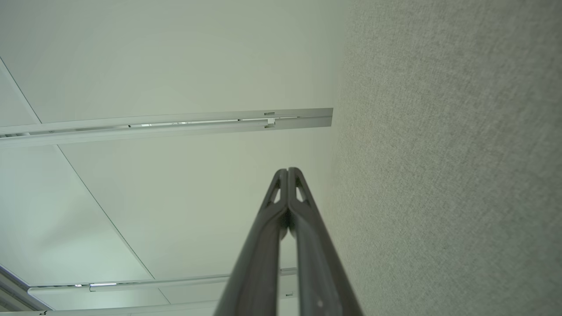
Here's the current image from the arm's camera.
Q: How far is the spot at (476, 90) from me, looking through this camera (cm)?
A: 12.9 cm.
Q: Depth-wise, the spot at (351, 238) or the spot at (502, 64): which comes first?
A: The spot at (502, 64).
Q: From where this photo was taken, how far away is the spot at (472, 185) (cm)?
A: 13.5 cm.
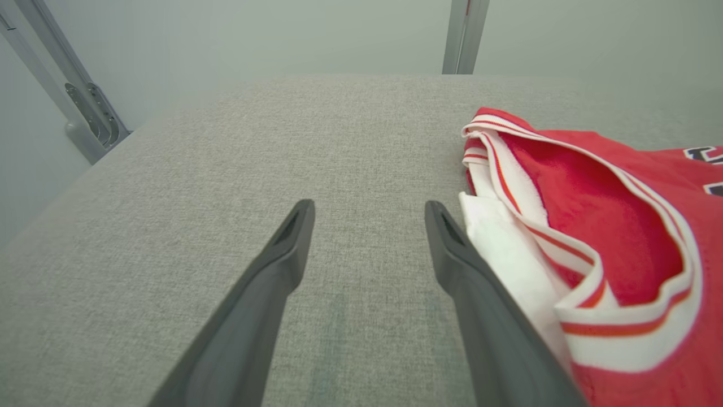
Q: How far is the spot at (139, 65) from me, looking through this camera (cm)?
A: 72.4 cm.
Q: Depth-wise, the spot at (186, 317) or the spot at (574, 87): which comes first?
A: The spot at (186, 317).
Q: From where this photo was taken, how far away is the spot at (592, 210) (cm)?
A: 13.6 cm.
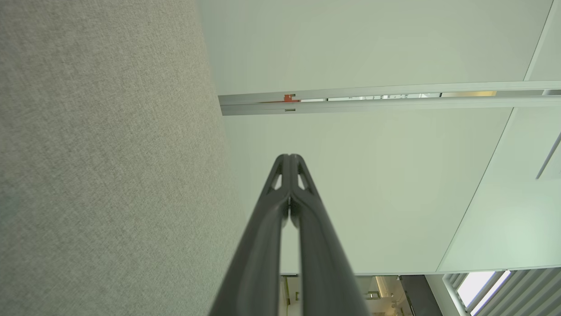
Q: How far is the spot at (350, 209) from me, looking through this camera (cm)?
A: 94.1 cm.
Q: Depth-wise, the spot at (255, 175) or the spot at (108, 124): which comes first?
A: The spot at (108, 124).
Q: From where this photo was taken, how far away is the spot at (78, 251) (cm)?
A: 14.7 cm.
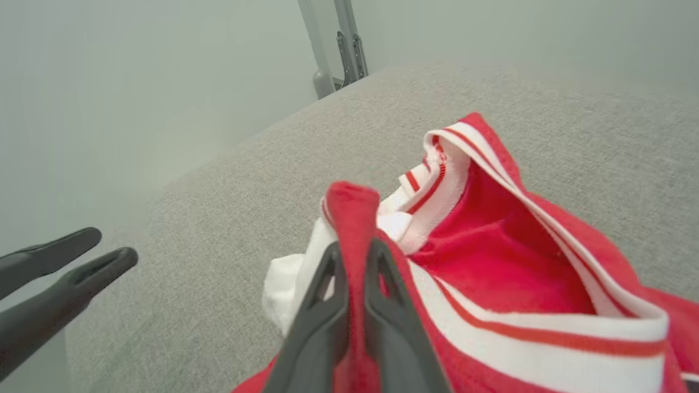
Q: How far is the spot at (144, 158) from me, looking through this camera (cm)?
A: 73.0 cm.
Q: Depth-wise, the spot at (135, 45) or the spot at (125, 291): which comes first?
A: The spot at (125, 291).
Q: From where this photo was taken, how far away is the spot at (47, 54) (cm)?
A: 58.7 cm.
